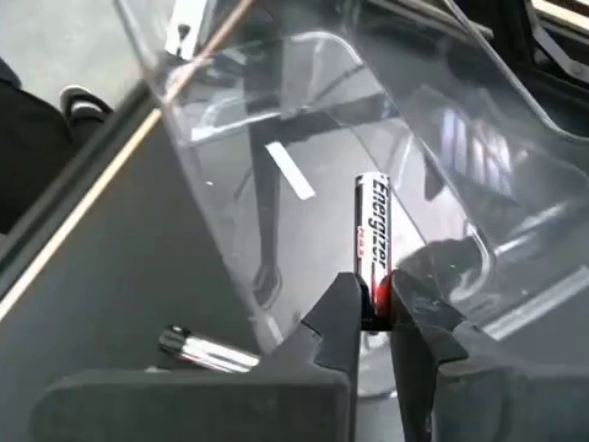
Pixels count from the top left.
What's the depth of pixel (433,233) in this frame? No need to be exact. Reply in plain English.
Roughly 0.25m from the viewpoint.
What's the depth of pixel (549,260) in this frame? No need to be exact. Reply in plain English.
Roughly 0.24m from the viewpoint.
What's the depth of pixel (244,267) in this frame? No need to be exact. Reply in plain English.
Roughly 0.23m from the viewpoint.
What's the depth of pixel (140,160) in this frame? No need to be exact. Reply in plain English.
Roughly 0.26m from the viewpoint.
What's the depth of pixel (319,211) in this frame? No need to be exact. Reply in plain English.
Roughly 0.25m from the viewpoint.
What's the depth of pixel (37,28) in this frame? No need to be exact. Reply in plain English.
Roughly 1.34m from the viewpoint.
